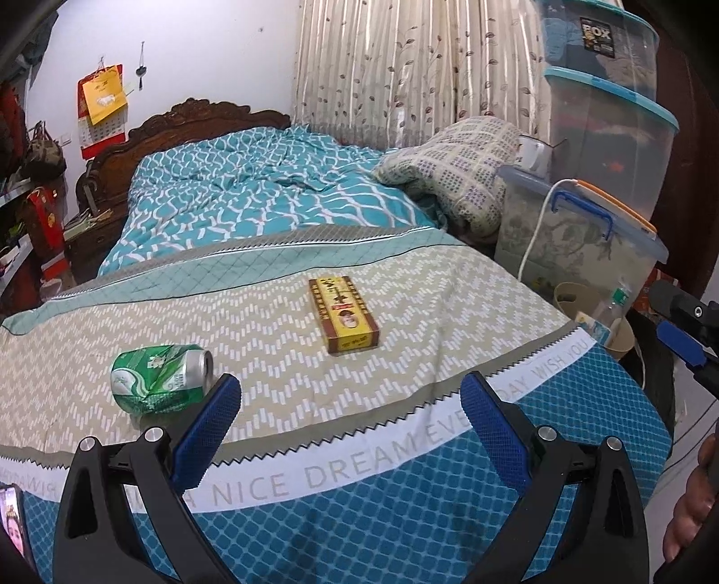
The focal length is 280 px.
(1) From this vantage point, how far off is the point at column 520, row 123? Use centimetres.
Solution: 86.8 cm
(2) In this image, is the point at column 182, row 119 over 67 cm away from the camera?
Solution: yes
(3) How much more remote from the camera is the point at column 455, row 163 than the point at column 321, row 433? Use centimetres.
Solution: 41.4 cm
